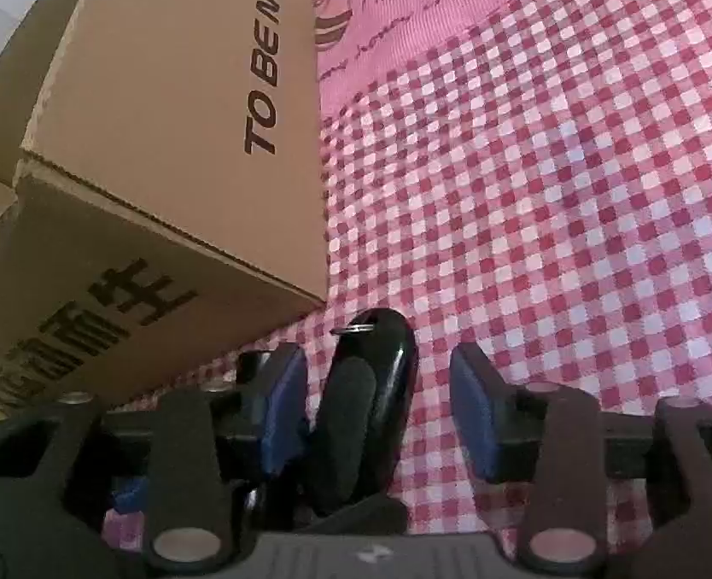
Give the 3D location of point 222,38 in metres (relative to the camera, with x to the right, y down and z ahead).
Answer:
(-0.053, -0.097, 0.232)

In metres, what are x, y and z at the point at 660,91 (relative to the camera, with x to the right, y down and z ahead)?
(0.081, -0.051, 0.150)

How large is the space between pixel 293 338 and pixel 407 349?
0.059 meters

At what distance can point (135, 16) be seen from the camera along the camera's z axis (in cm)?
19.9

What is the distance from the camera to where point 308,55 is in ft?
0.892

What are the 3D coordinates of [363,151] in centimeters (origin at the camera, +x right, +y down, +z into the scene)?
(0.3, -5.0, 22.5)

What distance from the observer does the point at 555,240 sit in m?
0.159

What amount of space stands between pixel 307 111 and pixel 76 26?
0.104m

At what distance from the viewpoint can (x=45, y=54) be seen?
36.1 centimetres

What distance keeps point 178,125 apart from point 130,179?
0.034 meters

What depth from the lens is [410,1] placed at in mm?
239

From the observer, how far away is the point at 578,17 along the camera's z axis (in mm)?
176

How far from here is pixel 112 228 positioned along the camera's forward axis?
0.167 metres

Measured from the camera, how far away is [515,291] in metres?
0.162

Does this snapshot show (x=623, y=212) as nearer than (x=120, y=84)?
Yes

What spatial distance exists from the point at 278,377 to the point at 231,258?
8.7 centimetres

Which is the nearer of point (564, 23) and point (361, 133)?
point (564, 23)

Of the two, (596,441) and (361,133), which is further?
(361,133)

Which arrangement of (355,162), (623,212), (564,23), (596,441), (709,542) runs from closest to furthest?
(709,542) < (596,441) < (623,212) < (564,23) < (355,162)

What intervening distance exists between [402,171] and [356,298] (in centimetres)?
4.5

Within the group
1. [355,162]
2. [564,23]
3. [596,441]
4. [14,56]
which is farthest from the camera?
[14,56]

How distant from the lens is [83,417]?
8.4 cm

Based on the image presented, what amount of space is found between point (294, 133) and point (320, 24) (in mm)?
81
